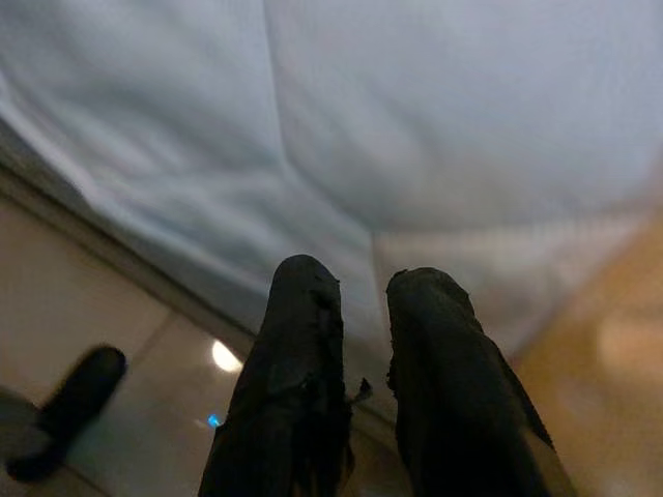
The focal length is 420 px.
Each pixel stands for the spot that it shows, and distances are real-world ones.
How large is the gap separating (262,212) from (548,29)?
99 mm

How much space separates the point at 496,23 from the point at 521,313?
8.3 cm

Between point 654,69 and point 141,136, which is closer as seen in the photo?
point 654,69

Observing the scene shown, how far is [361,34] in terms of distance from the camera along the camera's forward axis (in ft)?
0.379

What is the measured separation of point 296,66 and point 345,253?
0.060 meters

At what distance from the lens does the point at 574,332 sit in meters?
0.126

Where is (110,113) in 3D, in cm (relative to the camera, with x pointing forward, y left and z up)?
(14.4, 7.7, 4.7)

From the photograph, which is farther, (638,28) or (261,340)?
(638,28)

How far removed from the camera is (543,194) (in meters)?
0.114

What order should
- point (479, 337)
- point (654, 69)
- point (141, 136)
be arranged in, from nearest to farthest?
1. point (479, 337)
2. point (654, 69)
3. point (141, 136)

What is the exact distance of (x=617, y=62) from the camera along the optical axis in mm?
108

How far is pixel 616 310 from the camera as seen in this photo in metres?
0.120

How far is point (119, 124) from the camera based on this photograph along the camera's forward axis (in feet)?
0.476

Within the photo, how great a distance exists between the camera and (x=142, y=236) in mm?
169

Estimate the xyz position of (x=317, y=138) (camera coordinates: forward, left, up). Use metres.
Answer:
(0.125, 0.004, 0.033)

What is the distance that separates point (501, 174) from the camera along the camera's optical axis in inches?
4.49

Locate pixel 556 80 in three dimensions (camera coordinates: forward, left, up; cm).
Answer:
(10.8, -5.9, 4.4)

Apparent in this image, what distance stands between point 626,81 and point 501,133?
0.034m

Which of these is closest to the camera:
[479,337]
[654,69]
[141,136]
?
[479,337]

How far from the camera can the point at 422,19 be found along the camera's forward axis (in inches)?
4.42

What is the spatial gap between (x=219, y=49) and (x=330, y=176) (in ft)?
0.167

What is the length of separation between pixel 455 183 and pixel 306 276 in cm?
5.6
